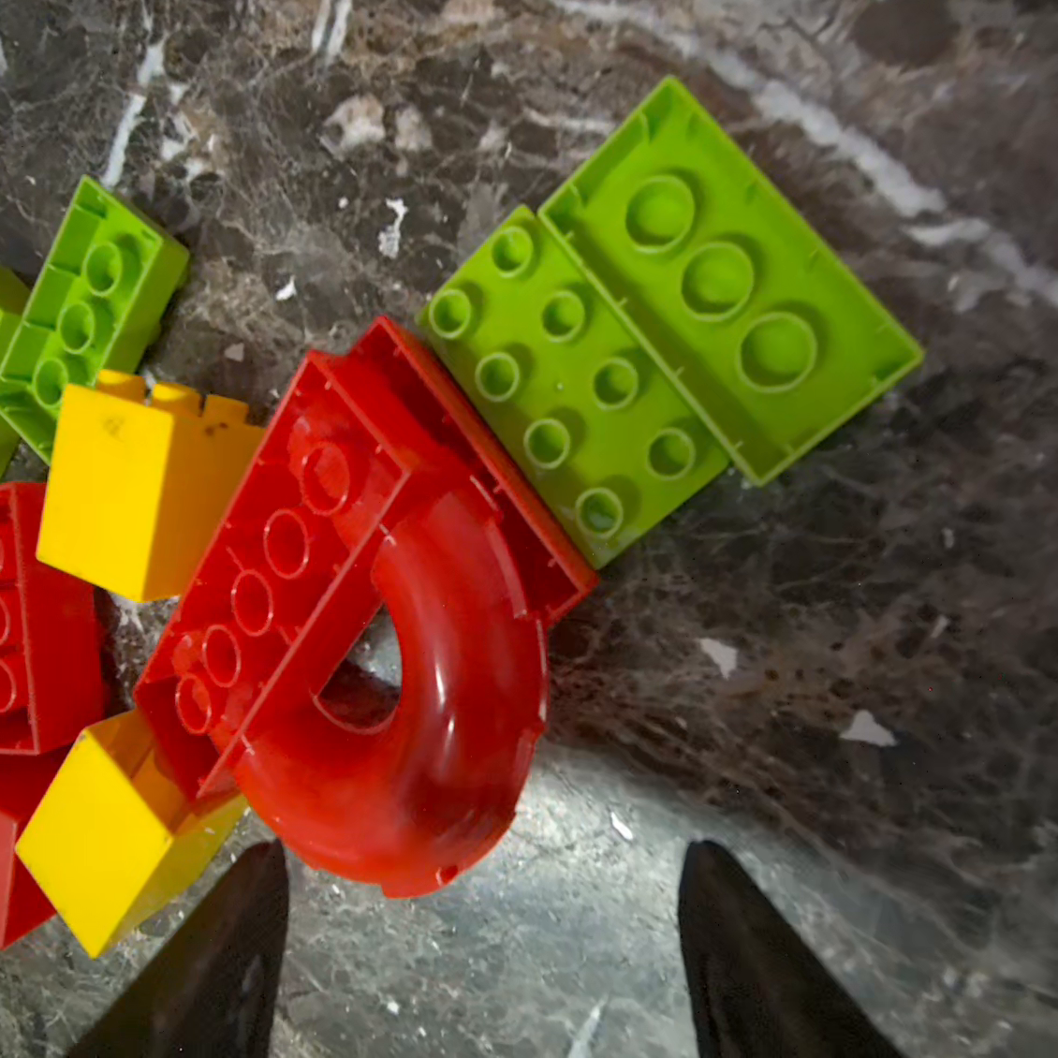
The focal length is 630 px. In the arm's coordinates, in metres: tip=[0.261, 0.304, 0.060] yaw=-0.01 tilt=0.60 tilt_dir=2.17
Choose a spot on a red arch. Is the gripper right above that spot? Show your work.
Red arch: pixel (422, 712)
Spot straight below the gripper: (509, 823)
Offset right in the image ≈ -0.014 m
Offset up in the image ≈ 0.019 m
Image right, in the arm's axes = (cos(yaw), sin(yaw)) = (cos(-0.01), sin(-0.01)) = (1.000, -0.010)
Image up, in the arm's axes = (-sin(yaw), cos(yaw)) = (0.010, 1.000)
Move = offset right × image right + offset up × image up = -0.014 × (1.000, -0.010) + 0.019 × (0.010, 1.000) = (-0.014, 0.019) m
New position = tip + move = (0.261, 0.304) + (-0.014, 0.019) = (0.247, 0.323) m
Distance to move = √((-0.014)² + 0.019²) = 0.024 m
Lined up (within 0.02 m)? 0.024 ≥ 0.02, so no
